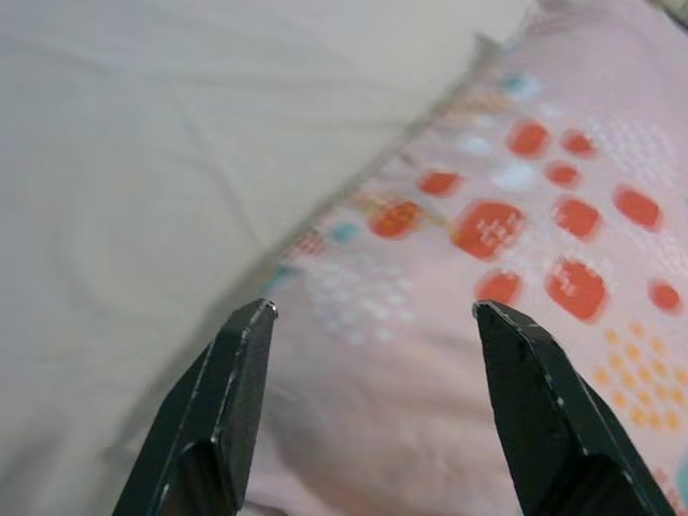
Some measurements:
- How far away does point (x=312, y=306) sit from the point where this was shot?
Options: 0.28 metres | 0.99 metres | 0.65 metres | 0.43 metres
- 0.28 metres
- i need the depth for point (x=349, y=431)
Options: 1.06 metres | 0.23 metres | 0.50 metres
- 0.23 metres
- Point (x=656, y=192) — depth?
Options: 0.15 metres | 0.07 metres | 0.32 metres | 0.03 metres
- 0.32 metres
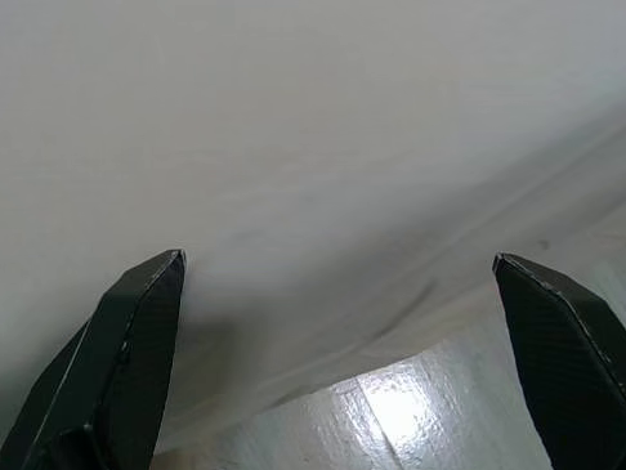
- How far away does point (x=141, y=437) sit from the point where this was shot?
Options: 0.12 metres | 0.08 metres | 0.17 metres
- 0.08 metres
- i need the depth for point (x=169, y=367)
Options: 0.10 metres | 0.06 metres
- 0.10 metres
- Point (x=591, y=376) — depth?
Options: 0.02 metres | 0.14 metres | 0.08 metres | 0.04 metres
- 0.08 metres
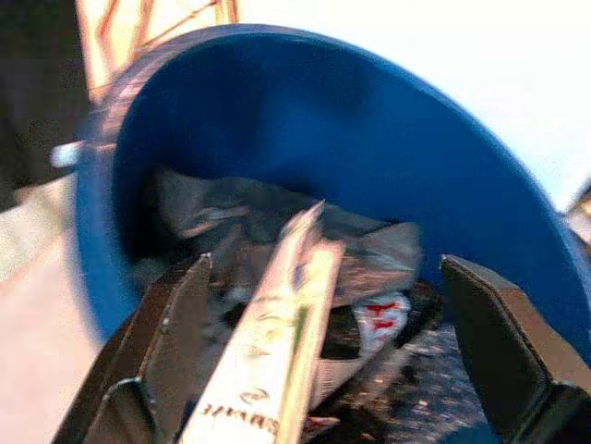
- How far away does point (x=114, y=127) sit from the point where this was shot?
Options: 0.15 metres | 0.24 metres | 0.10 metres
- 0.15 metres
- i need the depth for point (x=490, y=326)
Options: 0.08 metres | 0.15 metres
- 0.08 metres
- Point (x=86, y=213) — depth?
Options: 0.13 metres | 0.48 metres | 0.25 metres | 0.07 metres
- 0.13 metres
